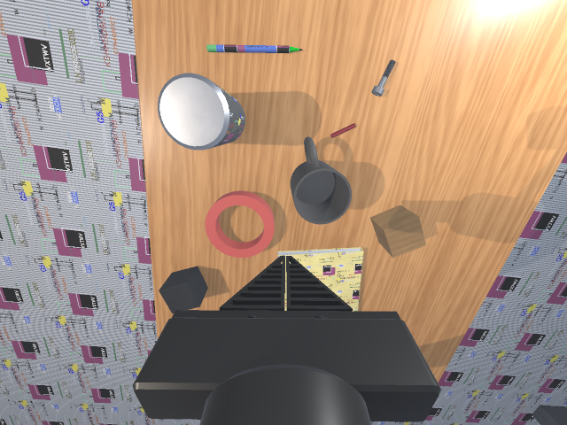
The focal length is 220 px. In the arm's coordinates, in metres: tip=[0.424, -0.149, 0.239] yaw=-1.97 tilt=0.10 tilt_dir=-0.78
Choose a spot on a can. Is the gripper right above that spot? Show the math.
Can: pixel (199, 112)
Going straight down, the gripper lands at: (281, 191)
Gap right in the picture ≈ -0.077 m
Gap up in the picture ≈ 0.108 m
Picture right, in the arm's axes = (cos(yaw), sin(yaw)) = (cos(-1.97), sin(-1.97)) = (-0.389, -0.921)
Picture up, in the arm's axes = (-sin(yaw), cos(yaw)) = (0.921, -0.389)
Move = gap right · picture right + gap up · picture up = -0.077 · (-0.389, -0.921) + 0.108 · (0.921, -0.389) = (0.129, 0.029) m
Target = tip + move = (0.424, -0.149) + (0.129, 0.029) = (0.553, -0.120) m
Distance to move = √(0.129² + 0.029²) = 0.132 m
Lined up (within 0.02 m)? 0.132 ≥ 0.02, so no
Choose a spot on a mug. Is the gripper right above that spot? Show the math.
Mug: pixel (319, 189)
Going straight down, the gripper lands at: (281, 191)
Gap right in the picture ≈ 0.061 m
Gap up in the picture ≈ 0.005 m
Picture right, in the arm's axes = (cos(yaw), sin(yaw)) = (cos(-1.97), sin(-1.97)) = (-0.389, -0.921)
Picture up, in the arm's axes = (-sin(yaw), cos(yaw)) = (0.921, -0.389)
Move = gap right · picture right + gap up · picture up = 0.061 · (-0.389, -0.921) + 0.005 · (0.921, -0.389) = (-0.019, -0.058) m
Target = tip + move = (0.424, -0.149) + (-0.019, -0.058) = (0.405, -0.207) m
Distance to move = √((-0.019)² + (-0.058)²) = 0.061 m
Lined up (within 0.02 m)? 0.061 ≥ 0.02, so no
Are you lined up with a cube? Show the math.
Cube: pixel (399, 230)
Going straight down, the gripper lands at: (281, 191)
Gap right in the picture ≈ 0.173 m
Gap up in the picture ≈ -0.047 m
Picture right, in the arm's axes = (cos(yaw), sin(yaw)) = (cos(-1.97), sin(-1.97)) = (-0.389, -0.921)
Picture up, in the arm's axes = (-sin(yaw), cos(yaw)) = (0.921, -0.389)
Move = gap right · picture right + gap up · picture up = 0.173 · (-0.389, -0.921) + (-0.047) · (0.921, -0.389) = (-0.111, -0.141) m
Target = tip + move = (0.424, -0.149) + (-0.111, -0.141) = (0.313, -0.290) m
Distance to move = √((-0.111)² + (-0.141)²) = 0.179 m
Lined up (within 0.02 m)? 0.179 ≥ 0.02, so no
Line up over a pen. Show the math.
Pen: pixel (252, 49)
Going straight down, the gripper lands at: (281, 191)
Gap right in the picture ≈ -0.036 m
Gap up in the picture ≈ 0.189 m
Picture right, in the arm's axes = (cos(yaw), sin(yaw)) = (cos(-1.97), sin(-1.97)) = (-0.389, -0.921)
Picture up, in the arm's axes = (-sin(yaw), cos(yaw)) = (0.921, -0.389)
Move = gap right · picture right + gap up · picture up = -0.036 · (-0.389, -0.921) + 0.189 · (0.921, -0.389) = (0.188, -0.040) m
Target = tip + move = (0.424, -0.149) + (0.188, -0.040) = (0.612, -0.189) m
Distance to move = √(0.188² + (-0.040)²) = 0.192 m
Lined up before moving (within 0.02 m)? 0.192 ≥ 0.02, so no
